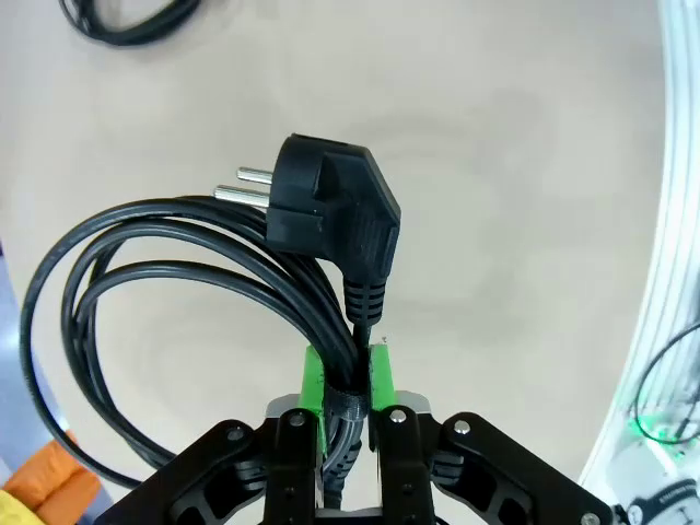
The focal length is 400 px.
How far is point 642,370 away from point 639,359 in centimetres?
2.5

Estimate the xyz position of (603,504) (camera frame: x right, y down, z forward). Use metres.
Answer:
(0.058, 0.054, 0.066)

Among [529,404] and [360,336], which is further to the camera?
[529,404]

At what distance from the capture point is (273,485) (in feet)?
0.26

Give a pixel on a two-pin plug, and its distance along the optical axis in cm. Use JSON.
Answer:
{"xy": [327, 203], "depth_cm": 10.6}

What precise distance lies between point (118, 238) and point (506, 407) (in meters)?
0.31

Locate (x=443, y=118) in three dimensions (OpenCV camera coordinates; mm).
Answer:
(58, -93, 228)

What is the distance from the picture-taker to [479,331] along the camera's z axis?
28.0 centimetres

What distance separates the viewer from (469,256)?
259mm

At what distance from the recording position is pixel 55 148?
0.25 metres

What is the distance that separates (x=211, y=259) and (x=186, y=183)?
58mm

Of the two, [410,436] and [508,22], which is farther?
[508,22]

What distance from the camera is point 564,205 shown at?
24.0 cm

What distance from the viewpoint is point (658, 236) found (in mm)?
380

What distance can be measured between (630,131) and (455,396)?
0.24m

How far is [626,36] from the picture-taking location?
191 mm

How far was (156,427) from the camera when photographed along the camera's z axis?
0.35m
